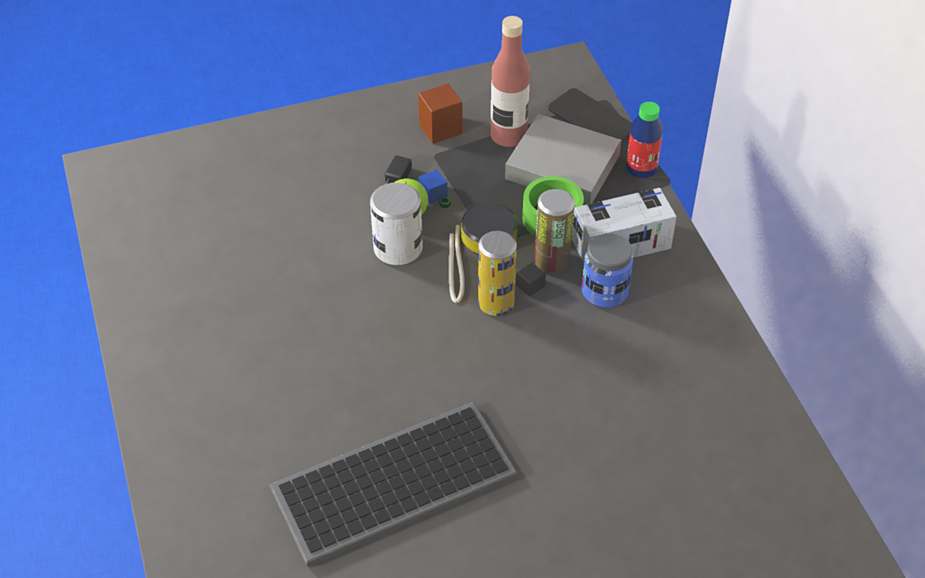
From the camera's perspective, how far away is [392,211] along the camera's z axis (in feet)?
6.505

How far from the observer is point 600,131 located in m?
2.237

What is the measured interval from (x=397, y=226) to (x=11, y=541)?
1.260 m

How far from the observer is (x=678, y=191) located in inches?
133.02

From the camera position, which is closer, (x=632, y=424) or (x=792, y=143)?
(x=632, y=424)

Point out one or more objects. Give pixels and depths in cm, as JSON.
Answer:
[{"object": "jar", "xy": [607, 270], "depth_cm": 194.2}, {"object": "bottle", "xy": [644, 141], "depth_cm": 211.9}]

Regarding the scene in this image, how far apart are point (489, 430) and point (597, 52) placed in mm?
2077

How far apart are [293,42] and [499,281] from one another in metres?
2.007

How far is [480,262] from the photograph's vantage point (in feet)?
6.309

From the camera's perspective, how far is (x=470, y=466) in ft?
5.935

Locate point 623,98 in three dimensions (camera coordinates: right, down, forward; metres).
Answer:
(0.424, -0.502, 3.600)

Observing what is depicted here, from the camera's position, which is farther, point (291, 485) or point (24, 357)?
point (24, 357)

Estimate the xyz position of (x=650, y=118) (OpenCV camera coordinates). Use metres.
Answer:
(0.288, -0.261, 2.095)

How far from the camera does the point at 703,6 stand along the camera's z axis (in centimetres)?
385.0

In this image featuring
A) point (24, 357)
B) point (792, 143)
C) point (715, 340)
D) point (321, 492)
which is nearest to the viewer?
point (321, 492)

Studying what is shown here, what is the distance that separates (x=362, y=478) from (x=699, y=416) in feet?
1.547

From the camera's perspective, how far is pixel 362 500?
1775 millimetres

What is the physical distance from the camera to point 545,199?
1964 mm
